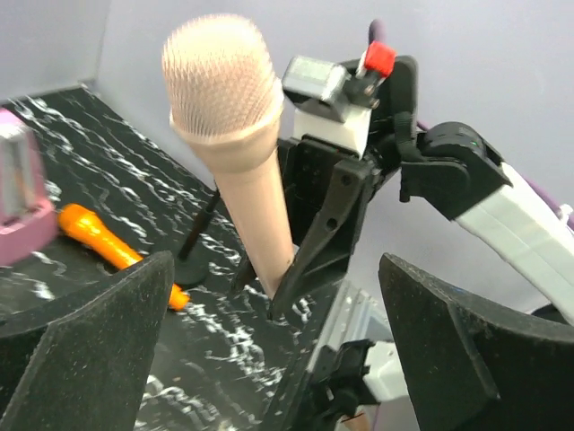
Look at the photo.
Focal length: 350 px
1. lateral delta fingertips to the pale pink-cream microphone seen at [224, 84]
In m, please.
0.019 m left
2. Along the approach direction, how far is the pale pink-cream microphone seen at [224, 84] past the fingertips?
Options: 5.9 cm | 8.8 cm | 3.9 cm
3.9 cm
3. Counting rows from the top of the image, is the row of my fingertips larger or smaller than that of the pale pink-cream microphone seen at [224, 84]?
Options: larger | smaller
larger
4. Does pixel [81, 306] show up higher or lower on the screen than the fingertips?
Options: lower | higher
lower
